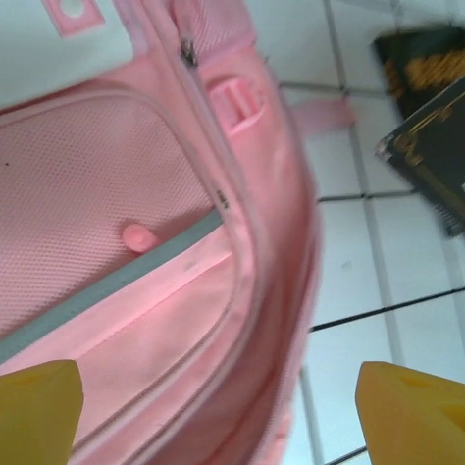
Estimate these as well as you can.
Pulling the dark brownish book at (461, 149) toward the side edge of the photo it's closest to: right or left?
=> right
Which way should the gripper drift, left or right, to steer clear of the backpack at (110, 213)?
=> right
